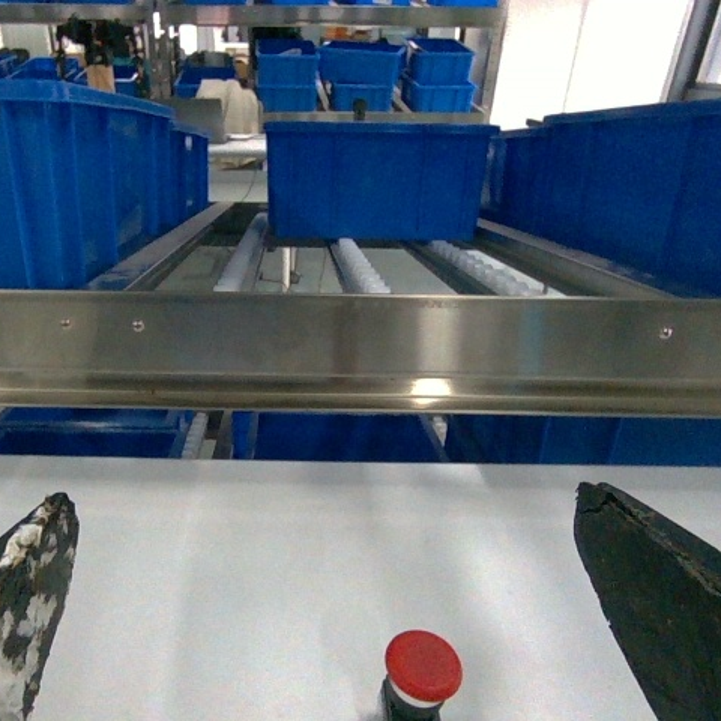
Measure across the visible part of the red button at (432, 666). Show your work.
Real span ≈ 3.8 cm
Endpoints: (386, 666), (461, 666)
Apparent span = 461 - 386 = 75 px
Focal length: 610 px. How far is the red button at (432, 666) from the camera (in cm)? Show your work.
Distance from the camera = focal length * real span / apparent span = 610 * 3.8 / 75 = 30.9 cm
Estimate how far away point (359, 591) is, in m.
0.438
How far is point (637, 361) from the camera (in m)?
0.482
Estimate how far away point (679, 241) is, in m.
0.579
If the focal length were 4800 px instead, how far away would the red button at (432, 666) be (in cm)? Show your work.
Distance from the camera = focal length * real span / apparent span = 4800 * 3.8 / 75 = 243.2 cm
